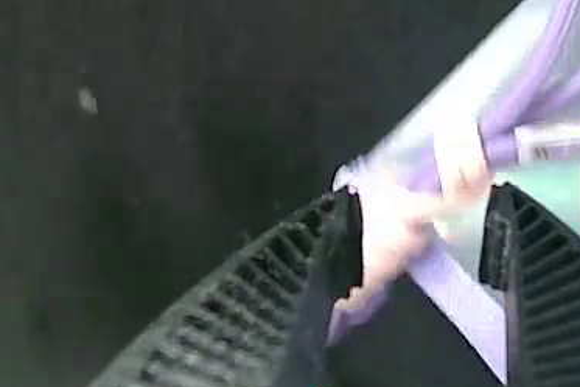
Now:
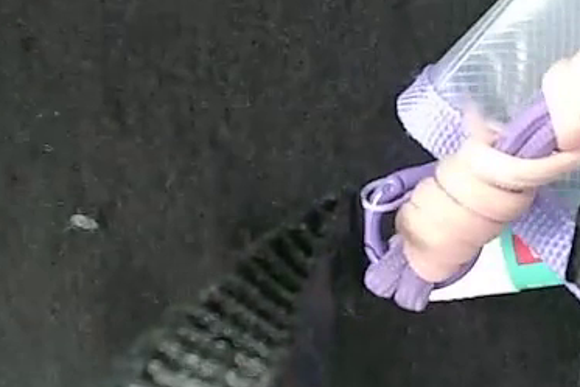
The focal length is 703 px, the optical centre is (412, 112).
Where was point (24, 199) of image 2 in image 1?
[45, 90]
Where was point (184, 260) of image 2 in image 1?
[156, 158]
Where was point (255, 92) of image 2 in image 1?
[255, 38]
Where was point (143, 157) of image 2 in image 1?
[153, 72]
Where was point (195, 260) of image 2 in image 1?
[165, 159]
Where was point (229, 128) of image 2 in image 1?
[226, 61]
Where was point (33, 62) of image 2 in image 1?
out of view
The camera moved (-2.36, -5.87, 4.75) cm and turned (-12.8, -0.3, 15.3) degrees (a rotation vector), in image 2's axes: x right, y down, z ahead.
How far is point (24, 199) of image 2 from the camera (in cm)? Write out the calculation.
In image 1: (45, 90)
Lens distortion: small
With the camera's turn undone = (45, 90) rotated by (12.8, 0.3, -15.3) degrees = (30, 32)
Shift in y = 32 − 199 = -167 px
Pixels from centre = 32 − 112 = -80 px
Depth = (focal length × move down − pixels from centre × move ahead) ÷ shift = (703 × (-5.87) − (-80) × 4.75) ÷ (-167) = (-4126.61 − (-380)) ÷ (-167) = -3746.61 ÷ (-167) = 22.4 cm
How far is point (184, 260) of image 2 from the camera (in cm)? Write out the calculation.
In image 1: (156, 158)
Lens distortion: small
With the camera's turn undone = (156, 158) rotated by (12.8, 0.3, -15.3) degrees = (161, 68)
Shift in y = 68 − 260 = -192 px
Pixels from centre = 68 − 112 = -44 px
Depth = (focal length × move down − pixels from centre × move ahead) ÷ shift = (703 × (-5.87) − (-44) × 4.75) ÷ (-192) = (-4126.61 − (-209)) ÷ (-192) = -3917.61 ÷ (-192) = 20.4 cm
